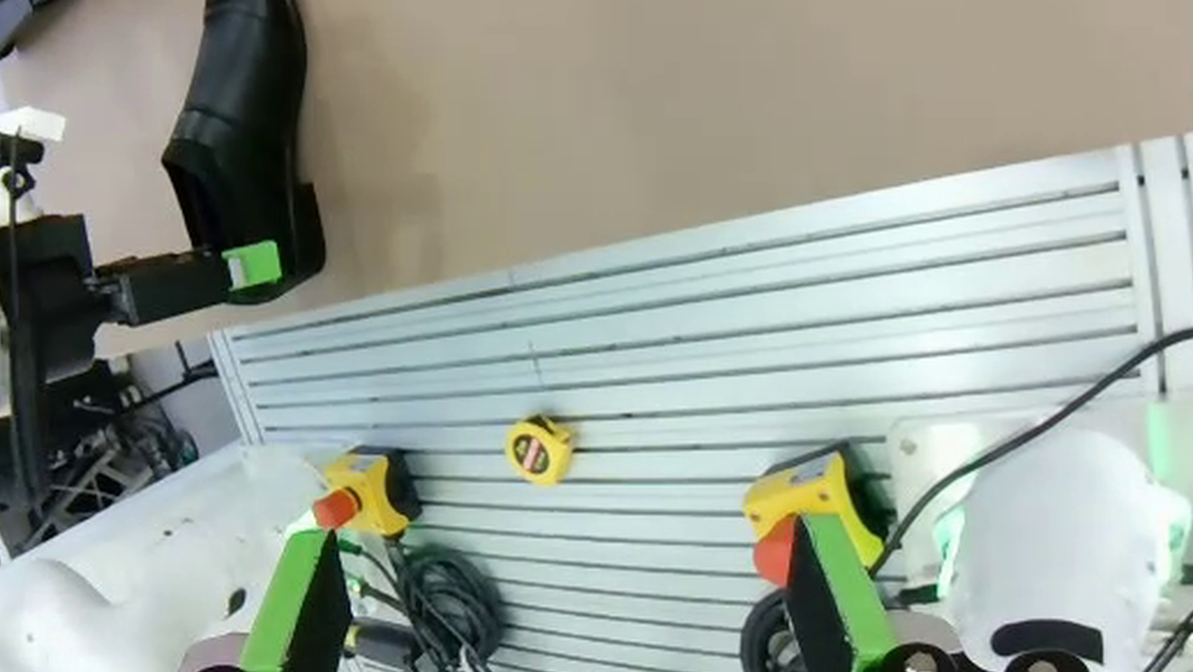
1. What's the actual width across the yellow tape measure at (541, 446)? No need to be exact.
~6 cm
